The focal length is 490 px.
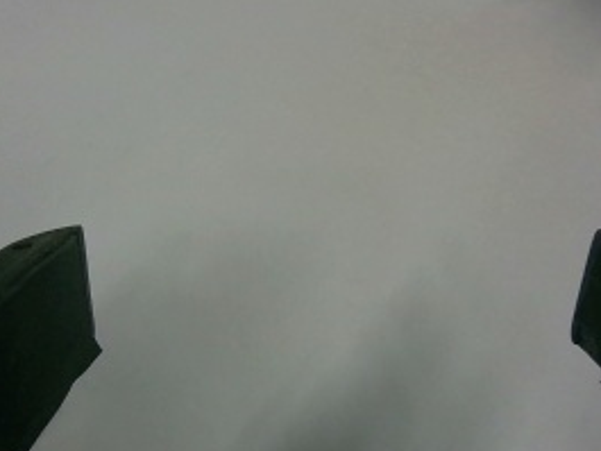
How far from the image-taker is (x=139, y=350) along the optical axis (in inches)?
6.15

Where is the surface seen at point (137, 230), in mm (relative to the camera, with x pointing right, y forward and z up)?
(-61, 182, -2)

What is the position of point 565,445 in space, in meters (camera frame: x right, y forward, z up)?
(0.082, 0.154, -0.069)

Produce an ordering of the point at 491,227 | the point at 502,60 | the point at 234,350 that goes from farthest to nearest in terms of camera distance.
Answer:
the point at 502,60, the point at 491,227, the point at 234,350

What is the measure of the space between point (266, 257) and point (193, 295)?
0.098 ft

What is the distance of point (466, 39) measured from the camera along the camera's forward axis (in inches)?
10.86

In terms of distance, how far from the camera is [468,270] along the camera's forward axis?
188 millimetres

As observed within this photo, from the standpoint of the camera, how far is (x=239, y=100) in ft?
0.749

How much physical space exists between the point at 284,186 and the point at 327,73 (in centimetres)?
7.8

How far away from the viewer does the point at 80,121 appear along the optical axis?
0.210 metres

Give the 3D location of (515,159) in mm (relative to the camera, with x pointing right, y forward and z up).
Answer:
(97, 225, 30)

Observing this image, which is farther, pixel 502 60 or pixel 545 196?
pixel 502 60

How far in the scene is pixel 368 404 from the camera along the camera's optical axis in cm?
15.5

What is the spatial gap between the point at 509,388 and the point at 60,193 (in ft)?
0.578

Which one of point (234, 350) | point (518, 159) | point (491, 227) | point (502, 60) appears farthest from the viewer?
point (502, 60)

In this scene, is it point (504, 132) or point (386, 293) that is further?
point (504, 132)

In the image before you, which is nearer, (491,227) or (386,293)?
(386,293)

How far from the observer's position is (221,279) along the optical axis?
0.571 ft

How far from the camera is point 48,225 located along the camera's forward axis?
0.587 feet

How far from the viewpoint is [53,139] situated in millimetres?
203

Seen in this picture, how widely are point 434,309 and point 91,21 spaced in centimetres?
21.9

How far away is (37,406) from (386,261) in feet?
0.444

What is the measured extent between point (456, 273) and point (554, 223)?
5.3cm
